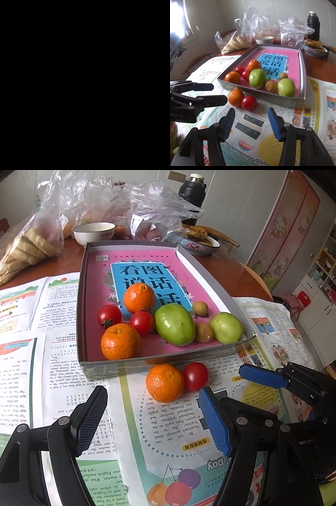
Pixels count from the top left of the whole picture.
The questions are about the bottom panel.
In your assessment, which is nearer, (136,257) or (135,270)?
(135,270)

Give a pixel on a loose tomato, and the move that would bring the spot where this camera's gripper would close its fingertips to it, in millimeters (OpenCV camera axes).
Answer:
(195, 376), offset (40, -3, 30)

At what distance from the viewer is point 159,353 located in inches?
7.26

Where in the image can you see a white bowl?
(94, 232)

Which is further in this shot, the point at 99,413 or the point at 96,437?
the point at 96,437

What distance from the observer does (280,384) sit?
13.8 centimetres

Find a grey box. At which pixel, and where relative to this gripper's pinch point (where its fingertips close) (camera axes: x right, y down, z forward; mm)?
(158, 360), offset (1, -20, 25)

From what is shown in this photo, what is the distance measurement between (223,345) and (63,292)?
25.9 cm

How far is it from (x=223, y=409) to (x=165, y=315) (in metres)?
0.118

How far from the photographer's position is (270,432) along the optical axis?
65 millimetres

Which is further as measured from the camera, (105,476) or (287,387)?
(287,387)

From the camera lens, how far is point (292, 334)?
0.337 m

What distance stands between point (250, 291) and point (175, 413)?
403 mm

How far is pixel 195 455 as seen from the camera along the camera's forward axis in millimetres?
129

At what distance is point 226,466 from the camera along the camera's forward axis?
0.125 meters

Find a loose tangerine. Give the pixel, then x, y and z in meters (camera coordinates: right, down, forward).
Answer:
[164,382], at (-0.003, 0.040, 0.141)

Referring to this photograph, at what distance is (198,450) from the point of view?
13.3 cm

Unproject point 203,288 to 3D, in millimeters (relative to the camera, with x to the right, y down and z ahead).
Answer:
(71, -99, 302)

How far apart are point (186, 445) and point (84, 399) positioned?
4.51 inches

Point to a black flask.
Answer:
(192, 194)

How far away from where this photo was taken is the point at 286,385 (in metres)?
0.133

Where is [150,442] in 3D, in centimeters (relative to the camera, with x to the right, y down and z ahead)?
(-1.5, 10.0, 12.9)
